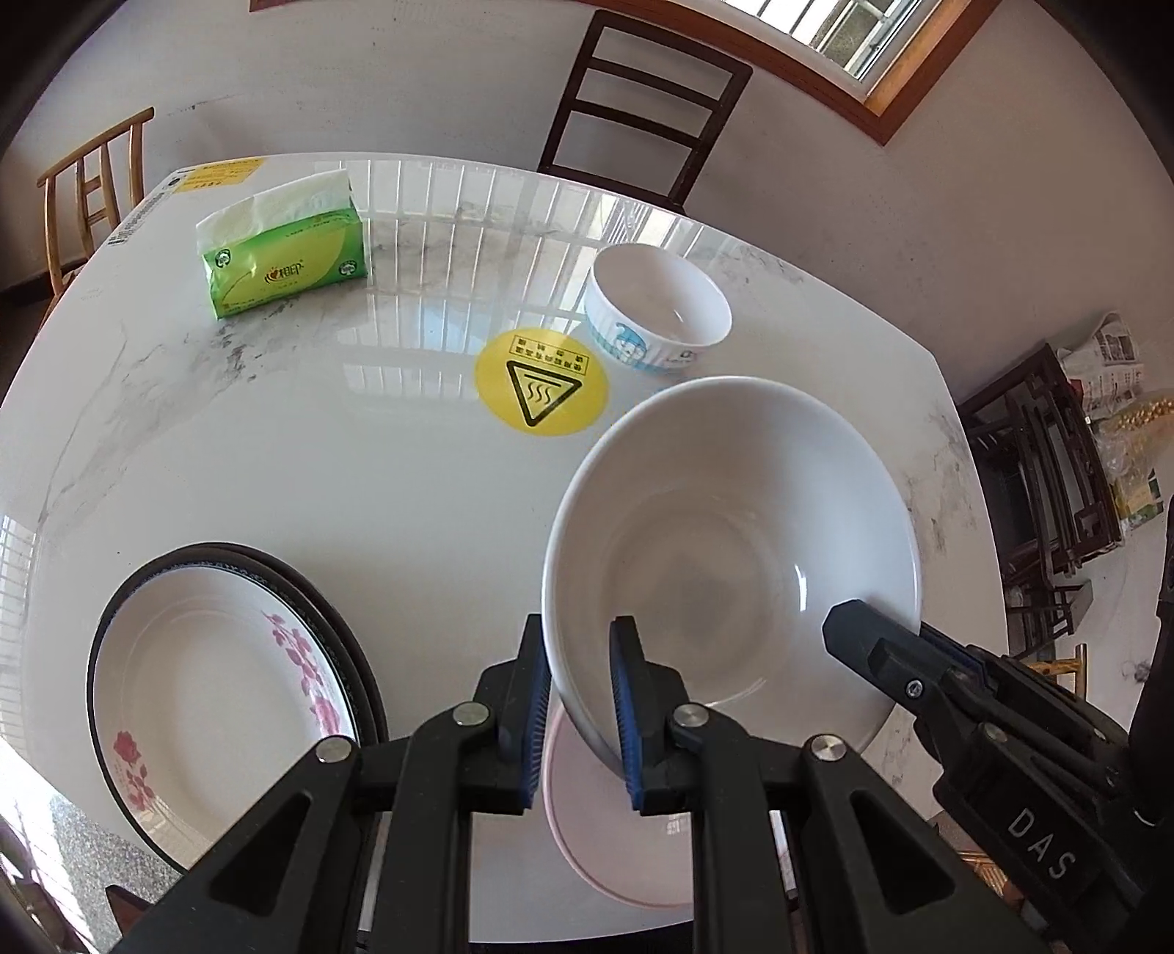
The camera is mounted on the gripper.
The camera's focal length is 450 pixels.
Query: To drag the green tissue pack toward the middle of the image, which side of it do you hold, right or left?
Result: right
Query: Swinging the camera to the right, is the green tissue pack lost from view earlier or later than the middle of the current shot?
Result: earlier
